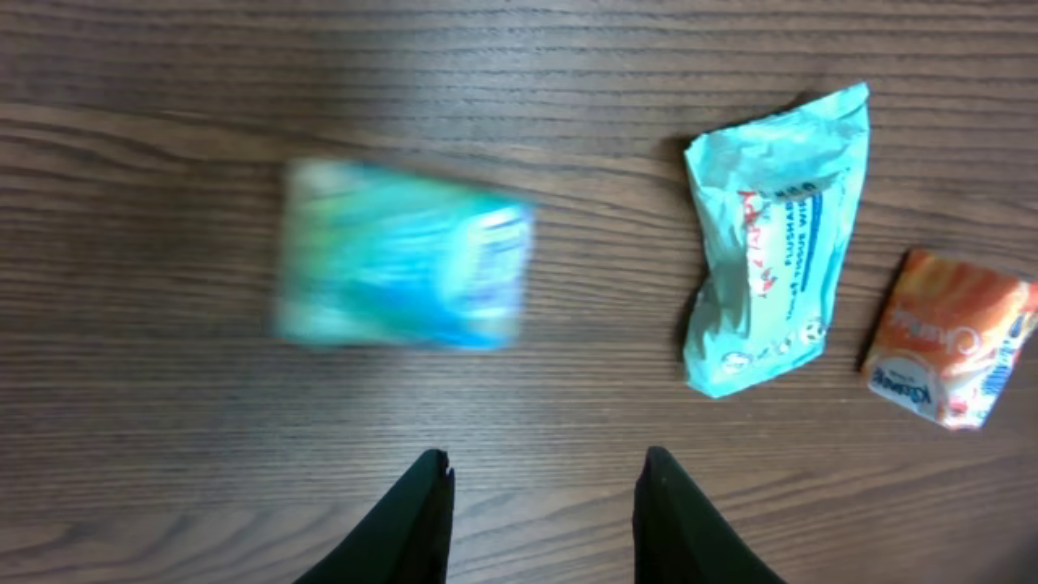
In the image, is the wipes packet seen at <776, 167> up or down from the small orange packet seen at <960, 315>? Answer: Up.
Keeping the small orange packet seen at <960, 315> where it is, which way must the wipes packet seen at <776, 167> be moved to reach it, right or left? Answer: Right.
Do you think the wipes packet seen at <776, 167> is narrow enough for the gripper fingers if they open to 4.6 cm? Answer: No.
